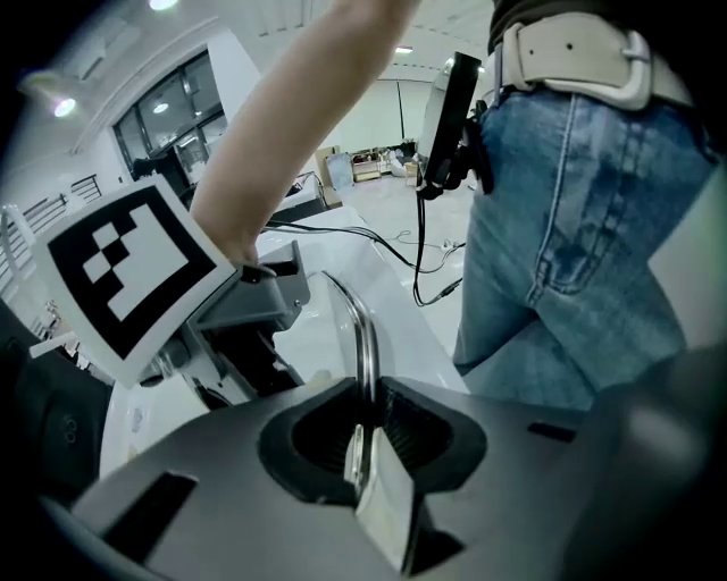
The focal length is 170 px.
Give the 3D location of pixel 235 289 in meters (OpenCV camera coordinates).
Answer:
(-0.056, 0.000, 0.063)

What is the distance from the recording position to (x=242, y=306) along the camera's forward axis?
6.5 centimetres

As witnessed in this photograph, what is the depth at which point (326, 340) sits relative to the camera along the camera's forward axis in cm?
29.4

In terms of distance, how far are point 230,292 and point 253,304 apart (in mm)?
12

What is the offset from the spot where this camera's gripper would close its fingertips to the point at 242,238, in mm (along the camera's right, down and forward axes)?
(-87, -87, -17)

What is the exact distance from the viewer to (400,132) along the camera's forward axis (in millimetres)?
2902

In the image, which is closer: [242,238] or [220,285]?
[220,285]

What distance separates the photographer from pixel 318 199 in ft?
1.93

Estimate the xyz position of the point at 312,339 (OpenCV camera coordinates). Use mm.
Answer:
(-99, 92, 302)

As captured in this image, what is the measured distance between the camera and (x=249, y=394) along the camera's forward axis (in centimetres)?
5.6

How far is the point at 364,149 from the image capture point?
307.8 cm

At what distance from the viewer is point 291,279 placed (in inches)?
5.03

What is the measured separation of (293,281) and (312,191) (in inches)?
23.39

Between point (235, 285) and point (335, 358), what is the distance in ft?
0.79

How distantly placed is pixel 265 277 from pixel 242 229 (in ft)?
0.14

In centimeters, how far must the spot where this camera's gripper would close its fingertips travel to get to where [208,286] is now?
10.5

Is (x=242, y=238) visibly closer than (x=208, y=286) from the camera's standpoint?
No

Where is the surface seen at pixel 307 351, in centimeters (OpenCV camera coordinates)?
(-10.7, 11.1, 29.2)

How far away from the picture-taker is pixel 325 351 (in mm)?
284

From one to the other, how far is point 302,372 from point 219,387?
9.63 inches

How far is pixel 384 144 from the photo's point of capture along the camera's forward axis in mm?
3050

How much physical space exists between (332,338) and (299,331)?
0.246ft
